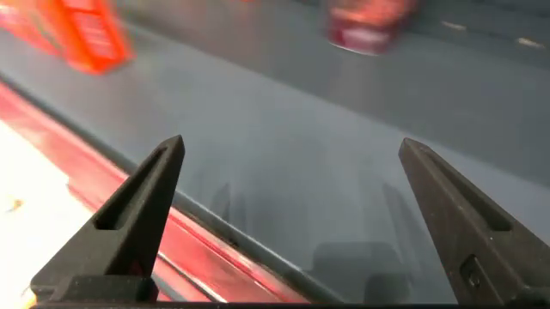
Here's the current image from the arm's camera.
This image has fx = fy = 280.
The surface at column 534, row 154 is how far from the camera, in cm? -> 17.2 cm
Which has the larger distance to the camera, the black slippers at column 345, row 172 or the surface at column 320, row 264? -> The camera can't see the black slippers from here.
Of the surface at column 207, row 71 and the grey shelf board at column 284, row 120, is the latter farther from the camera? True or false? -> False
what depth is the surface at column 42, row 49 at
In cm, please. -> 25.8 cm
